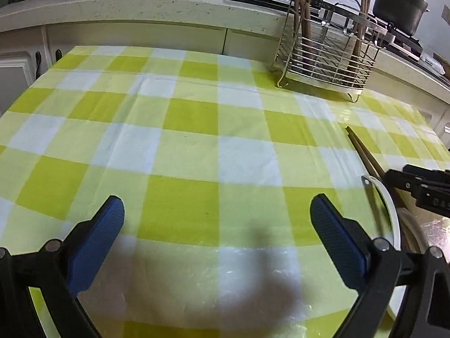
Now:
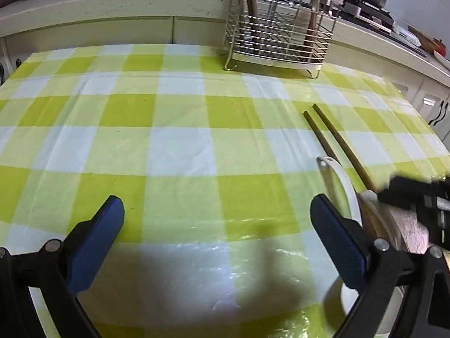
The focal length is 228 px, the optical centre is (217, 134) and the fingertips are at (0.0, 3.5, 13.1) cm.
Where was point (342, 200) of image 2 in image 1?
[382, 215]
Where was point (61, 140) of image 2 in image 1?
[122, 138]
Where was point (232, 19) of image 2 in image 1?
[286, 38]
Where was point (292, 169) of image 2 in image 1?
[343, 185]
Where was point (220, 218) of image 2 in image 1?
[288, 225]
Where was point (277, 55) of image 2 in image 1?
[325, 78]
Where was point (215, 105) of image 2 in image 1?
[274, 120]
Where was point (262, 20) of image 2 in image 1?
[315, 43]
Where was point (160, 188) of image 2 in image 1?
[234, 195]
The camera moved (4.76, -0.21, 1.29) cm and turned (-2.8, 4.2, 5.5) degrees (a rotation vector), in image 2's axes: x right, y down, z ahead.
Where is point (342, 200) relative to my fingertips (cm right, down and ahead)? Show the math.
In image 1: (382, 215)
Lens distortion: too large to triangulate
Depth by eye ≈ 17.7 cm
Right of the camera ≈ 11.2 cm
Down from the camera ≈ 5.9 cm
From the fingertips = (right, down, depth) − fingertips = (11.2, 5.9, 17.7) − (0.0, 3.5, 13.1) = (11.2, 2.4, 4.6) cm
Between the fingers? no
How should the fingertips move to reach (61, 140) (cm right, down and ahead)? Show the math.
In image 1: (122, 138)
Lens distortion: too large to triangulate
Depth by eye ≈ 18.3 cm
Right of the camera ≈ -15.2 cm
Down from the camera ≈ 0.6 cm
From the fingertips = (right, down, depth) − fingertips = (-15.2, 0.6, 18.3) − (0.0, 3.5, 13.1) = (-15.2, -2.9, 5.2) cm
Between the fingers? no
